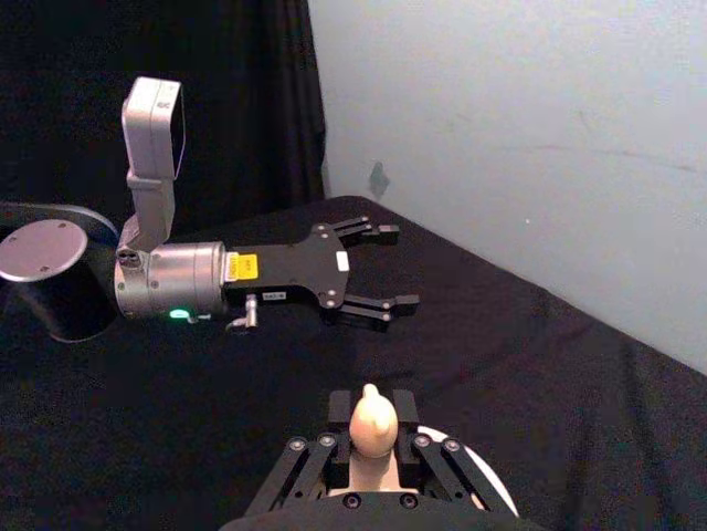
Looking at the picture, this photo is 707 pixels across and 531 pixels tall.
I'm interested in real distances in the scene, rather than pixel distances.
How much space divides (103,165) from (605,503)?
88.5 centimetres

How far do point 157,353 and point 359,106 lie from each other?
544mm

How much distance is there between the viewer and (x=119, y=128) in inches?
31.20

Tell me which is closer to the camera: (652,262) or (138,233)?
(138,233)

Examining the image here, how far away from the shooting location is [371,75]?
72.0 cm

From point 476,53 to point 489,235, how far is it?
22.8 cm

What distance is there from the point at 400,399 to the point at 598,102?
39.8 cm

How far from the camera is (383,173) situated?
77.8 cm

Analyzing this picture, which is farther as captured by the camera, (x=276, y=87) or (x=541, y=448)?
(x=276, y=87)

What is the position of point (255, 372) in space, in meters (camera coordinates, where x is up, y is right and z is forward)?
(-0.105, -0.094, 0.431)

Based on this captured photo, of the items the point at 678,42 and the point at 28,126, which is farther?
the point at 28,126

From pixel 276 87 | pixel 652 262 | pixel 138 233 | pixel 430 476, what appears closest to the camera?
pixel 430 476

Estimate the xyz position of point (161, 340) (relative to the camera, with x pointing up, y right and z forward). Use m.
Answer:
(-0.082, -0.210, 0.481)

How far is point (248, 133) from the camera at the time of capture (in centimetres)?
90.8

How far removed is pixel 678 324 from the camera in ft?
1.33

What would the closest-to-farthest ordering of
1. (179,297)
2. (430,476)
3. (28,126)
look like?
(430,476)
(179,297)
(28,126)

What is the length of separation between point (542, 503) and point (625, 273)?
0.838ft

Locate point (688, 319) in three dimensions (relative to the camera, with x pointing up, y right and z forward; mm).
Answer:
(-49, 312, 397)

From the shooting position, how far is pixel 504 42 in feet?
1.58

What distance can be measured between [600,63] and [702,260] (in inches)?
7.83

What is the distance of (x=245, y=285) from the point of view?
324mm

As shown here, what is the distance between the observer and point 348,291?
1.840ft

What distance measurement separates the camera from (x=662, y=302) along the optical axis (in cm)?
41.3
